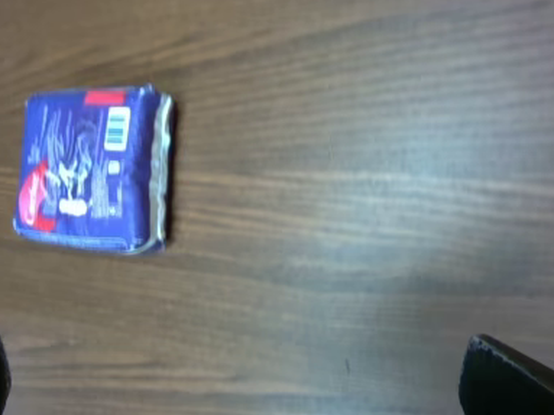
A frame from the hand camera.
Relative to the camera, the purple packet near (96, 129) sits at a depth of 37.2 cm.
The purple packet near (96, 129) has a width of 12.6 cm.
